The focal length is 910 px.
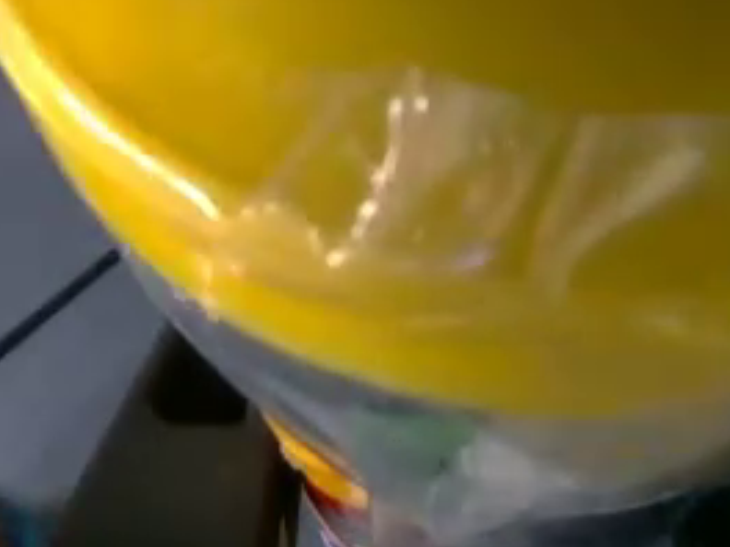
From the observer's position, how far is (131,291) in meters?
0.313

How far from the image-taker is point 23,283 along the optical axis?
12.52 inches

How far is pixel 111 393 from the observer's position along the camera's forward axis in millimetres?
298

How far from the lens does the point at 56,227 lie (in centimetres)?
32.7

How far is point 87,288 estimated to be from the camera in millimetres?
315

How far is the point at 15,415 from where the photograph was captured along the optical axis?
0.975 ft

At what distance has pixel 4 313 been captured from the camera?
0.313 meters

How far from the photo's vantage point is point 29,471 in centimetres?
28.8

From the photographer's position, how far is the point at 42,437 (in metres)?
0.293
